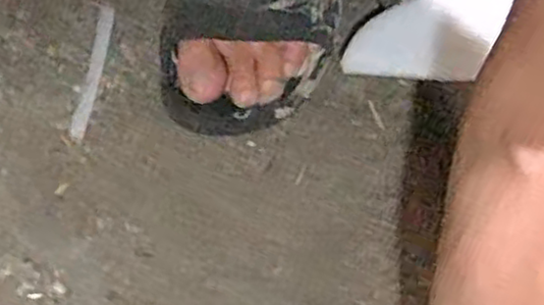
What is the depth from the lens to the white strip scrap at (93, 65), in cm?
48.3
